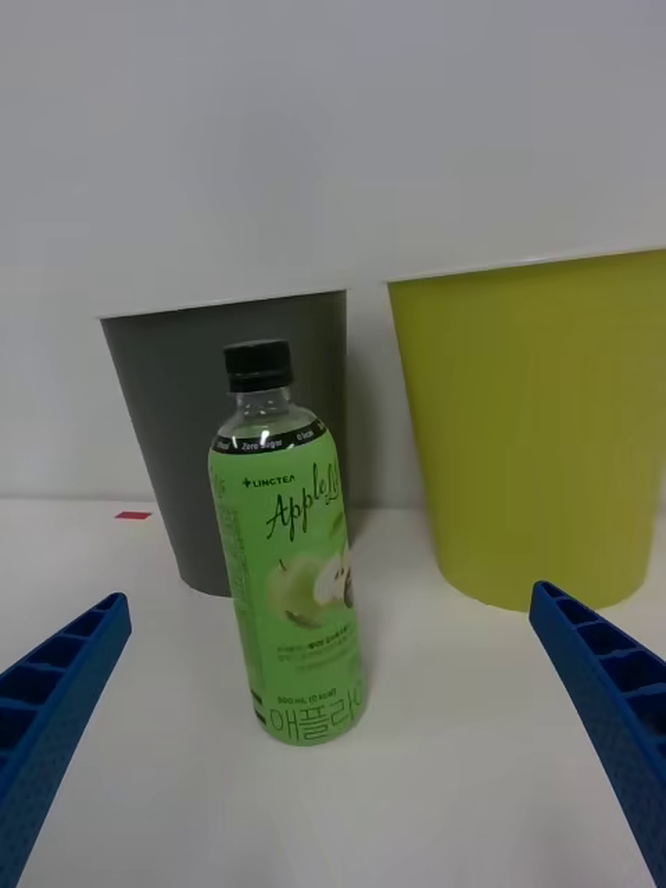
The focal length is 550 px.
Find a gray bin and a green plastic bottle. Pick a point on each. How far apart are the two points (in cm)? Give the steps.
Gray bin: at (172, 380), depth: about 37.8 cm
Green plastic bottle: at (276, 486), depth: about 24.1 cm
Difference in the image plane: about 10.6 cm
Depth difference = 37.8 - 24.1 = 13.7 cm
Distance = sqrt(difference in the image plane^2 + depth difference^2) = sqrt(10.6^2 + 13.7^2) = 17.3 cm
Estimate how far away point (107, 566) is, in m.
0.52
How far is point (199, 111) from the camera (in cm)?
48.9
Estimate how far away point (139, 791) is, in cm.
27.1
